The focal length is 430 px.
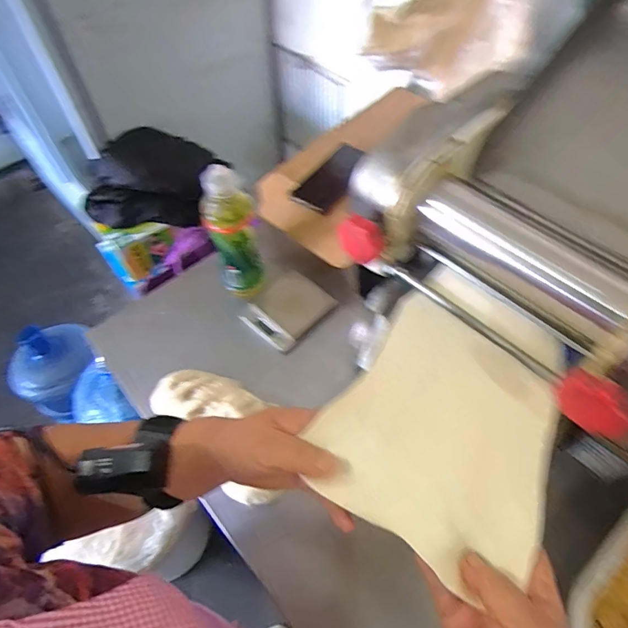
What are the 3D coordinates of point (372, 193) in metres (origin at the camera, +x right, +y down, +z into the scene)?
(0.050, -0.104, 0.373)

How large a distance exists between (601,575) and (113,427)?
1.415 ft

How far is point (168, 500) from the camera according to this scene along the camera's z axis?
0.37 m

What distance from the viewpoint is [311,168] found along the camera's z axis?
2.538ft

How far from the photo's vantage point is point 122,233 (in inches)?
37.95

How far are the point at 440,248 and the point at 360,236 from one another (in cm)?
8.7

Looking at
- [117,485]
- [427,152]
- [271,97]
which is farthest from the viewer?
[271,97]

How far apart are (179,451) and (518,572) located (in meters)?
0.26

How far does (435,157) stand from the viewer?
35.3 cm

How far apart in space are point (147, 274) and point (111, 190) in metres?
0.20

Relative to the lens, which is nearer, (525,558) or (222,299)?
(525,558)

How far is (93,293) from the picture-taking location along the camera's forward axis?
5.743ft

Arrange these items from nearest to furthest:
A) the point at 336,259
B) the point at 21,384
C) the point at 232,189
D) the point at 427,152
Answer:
1. the point at 427,152
2. the point at 232,189
3. the point at 336,259
4. the point at 21,384

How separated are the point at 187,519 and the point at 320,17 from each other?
3.900 ft

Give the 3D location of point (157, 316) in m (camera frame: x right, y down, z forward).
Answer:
(-0.256, 0.004, 0.709)

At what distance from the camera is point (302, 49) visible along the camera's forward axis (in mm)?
1123

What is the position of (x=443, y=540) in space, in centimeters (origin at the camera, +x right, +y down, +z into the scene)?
(8.7, 15.2, 29.3)

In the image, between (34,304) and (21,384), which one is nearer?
(21,384)

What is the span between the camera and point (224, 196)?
579mm

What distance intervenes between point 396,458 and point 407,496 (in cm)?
2.6

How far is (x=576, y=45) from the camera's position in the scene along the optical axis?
1.253 ft

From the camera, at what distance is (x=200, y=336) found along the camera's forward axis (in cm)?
73.4

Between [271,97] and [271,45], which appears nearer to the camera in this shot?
[271,45]
